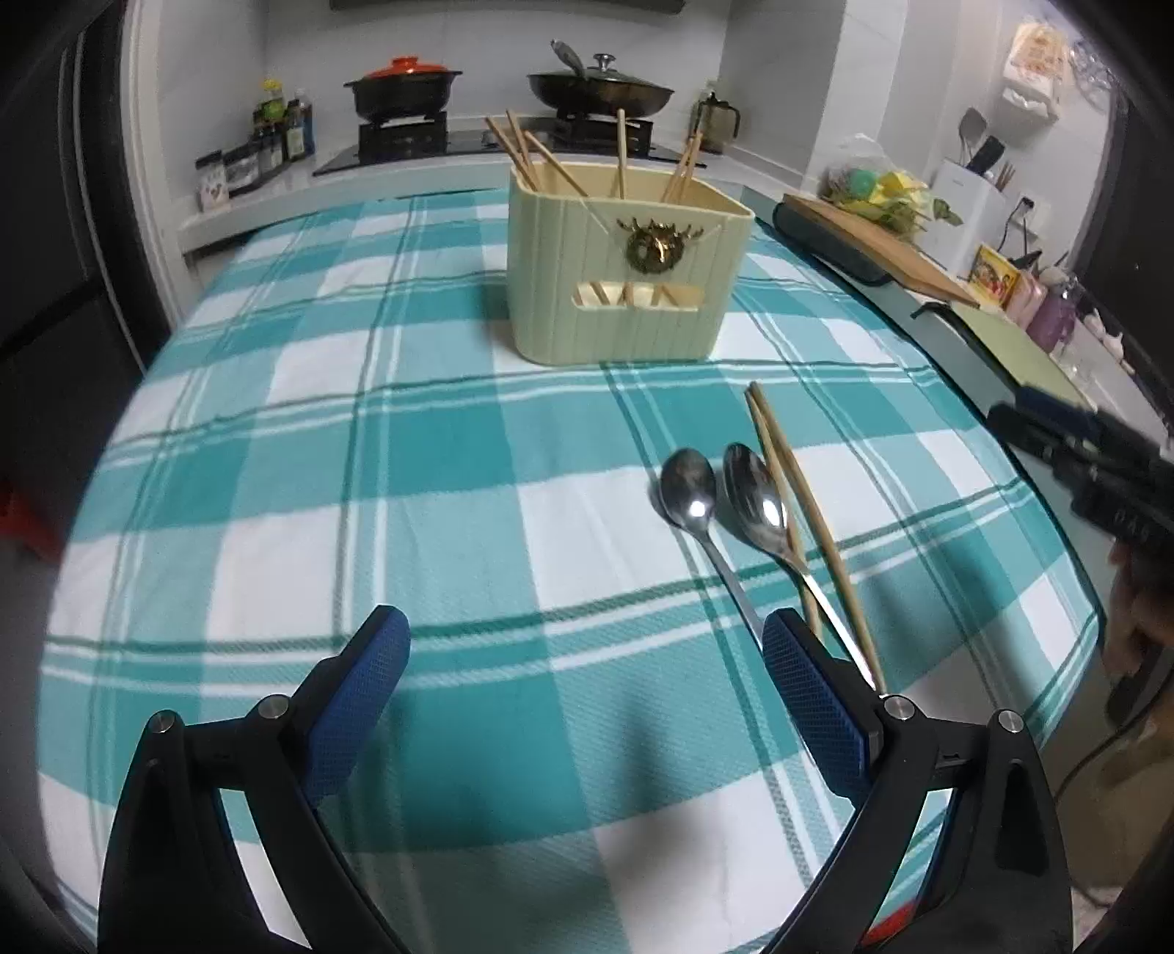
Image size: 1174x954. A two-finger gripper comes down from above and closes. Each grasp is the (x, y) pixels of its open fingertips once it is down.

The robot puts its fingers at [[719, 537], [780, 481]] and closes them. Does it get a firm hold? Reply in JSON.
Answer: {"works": true}

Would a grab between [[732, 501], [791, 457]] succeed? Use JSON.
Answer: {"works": false, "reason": "finger_hits_object"}

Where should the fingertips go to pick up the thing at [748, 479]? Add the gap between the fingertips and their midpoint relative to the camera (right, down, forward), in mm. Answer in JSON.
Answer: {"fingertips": [[718, 549], [787, 478]], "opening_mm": 78, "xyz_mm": [97, 14, 241]}

